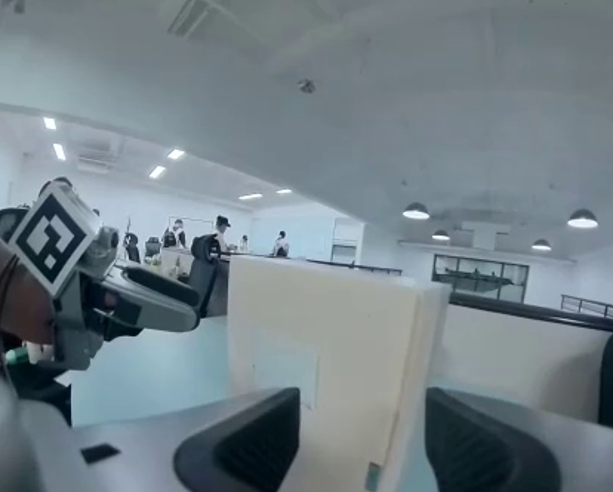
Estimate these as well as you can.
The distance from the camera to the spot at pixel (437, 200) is 5.3 metres.
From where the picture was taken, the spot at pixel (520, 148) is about 2.5 metres away.
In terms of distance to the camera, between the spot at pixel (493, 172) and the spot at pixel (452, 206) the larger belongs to the spot at pixel (452, 206).
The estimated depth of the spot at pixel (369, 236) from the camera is 6.1 metres.
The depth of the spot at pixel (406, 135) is 3.4 metres.
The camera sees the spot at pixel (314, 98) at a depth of 3.2 metres.
